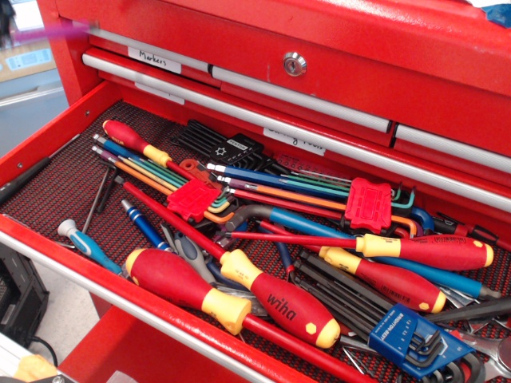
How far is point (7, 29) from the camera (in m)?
0.32
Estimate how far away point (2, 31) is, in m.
0.32
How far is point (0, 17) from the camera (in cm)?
31.5
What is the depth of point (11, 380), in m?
0.26
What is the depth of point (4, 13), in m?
0.31
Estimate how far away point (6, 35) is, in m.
0.33
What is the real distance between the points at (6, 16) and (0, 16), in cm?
0.4
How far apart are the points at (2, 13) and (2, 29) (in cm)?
1.4
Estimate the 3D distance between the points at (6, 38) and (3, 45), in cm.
0.5
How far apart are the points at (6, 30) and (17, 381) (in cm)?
22.1
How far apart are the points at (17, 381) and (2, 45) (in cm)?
21.4
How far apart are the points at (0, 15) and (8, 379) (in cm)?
22.1
